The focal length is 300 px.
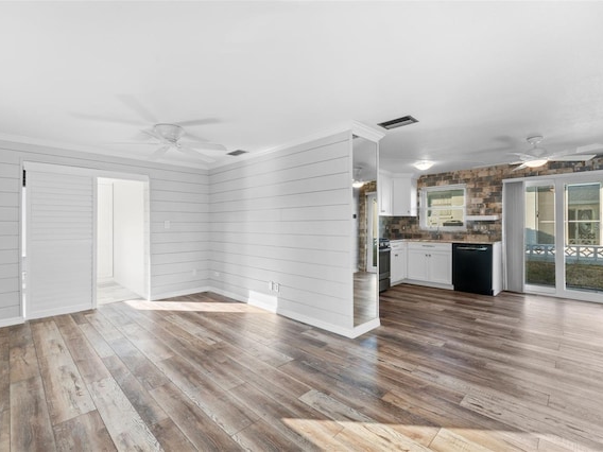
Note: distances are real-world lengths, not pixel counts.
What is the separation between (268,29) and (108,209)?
6557 millimetres

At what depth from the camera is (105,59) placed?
6.93ft

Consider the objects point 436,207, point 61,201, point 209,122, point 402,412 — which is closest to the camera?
point 402,412

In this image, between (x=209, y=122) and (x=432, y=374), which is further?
(x=209, y=122)

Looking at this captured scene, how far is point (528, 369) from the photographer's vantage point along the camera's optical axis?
282 cm

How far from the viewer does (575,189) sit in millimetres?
5493

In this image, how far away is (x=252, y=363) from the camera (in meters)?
2.88

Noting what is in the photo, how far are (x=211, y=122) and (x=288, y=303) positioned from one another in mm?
2622

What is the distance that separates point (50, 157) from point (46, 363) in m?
2.93

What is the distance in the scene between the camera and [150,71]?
229 cm

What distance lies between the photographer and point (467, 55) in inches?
84.1

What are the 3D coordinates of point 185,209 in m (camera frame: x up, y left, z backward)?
(0.31, 2.22, -5.59)

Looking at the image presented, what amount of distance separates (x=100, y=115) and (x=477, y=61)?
141 inches

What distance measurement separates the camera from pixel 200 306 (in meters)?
4.81

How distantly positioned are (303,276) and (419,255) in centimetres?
354

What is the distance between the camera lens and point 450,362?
9.72 ft

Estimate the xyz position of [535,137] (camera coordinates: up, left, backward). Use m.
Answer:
(1.19, -3.14, -4.12)

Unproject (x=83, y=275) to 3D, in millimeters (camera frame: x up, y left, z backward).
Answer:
(-774, 3428, -4562)

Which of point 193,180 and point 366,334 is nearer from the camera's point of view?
point 366,334

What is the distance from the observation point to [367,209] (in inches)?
150

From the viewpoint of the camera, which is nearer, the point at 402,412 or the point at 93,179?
the point at 402,412

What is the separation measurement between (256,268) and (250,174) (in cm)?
157

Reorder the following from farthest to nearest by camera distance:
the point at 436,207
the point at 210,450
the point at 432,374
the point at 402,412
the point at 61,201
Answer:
the point at 436,207 → the point at 61,201 → the point at 432,374 → the point at 402,412 → the point at 210,450
